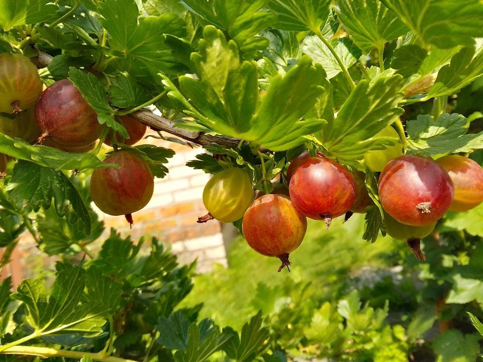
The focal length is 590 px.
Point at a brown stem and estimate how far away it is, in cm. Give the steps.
Position in the image: (160, 120)
Edges: (33, 61), (233, 147)
Apparent size = √((233 − 33)² + (147 − 61)²) = 218 px
Actual size ≈ 9.0 cm
Distance from the camera = focal length × actual size / apparent size = 590 × 9.0 / 218 = 24.4 cm
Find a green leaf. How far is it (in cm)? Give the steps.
Position in the image: (241, 95)
Edges: (164, 76), (322, 121)
Apparent size = √((322 − 164)² + (121 − 76)²) = 164 px
Actual size ≈ 5.2 cm
Distance from the camera = focal length × actual size / apparent size = 590 × 5.2 / 164 = 18.7 cm
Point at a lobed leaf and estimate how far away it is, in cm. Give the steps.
Position in the image: (364, 118)
Edges: (335, 156), (398, 74)
Apparent size = √((398 − 335)² + (156 − 74)²) = 103 px
Actual size ≈ 3.5 cm
Distance from the camera = focal length × actual size / apparent size = 590 × 3.5 / 103 = 20.0 cm
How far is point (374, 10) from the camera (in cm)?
21.2
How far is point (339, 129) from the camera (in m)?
0.20
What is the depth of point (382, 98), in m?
0.20
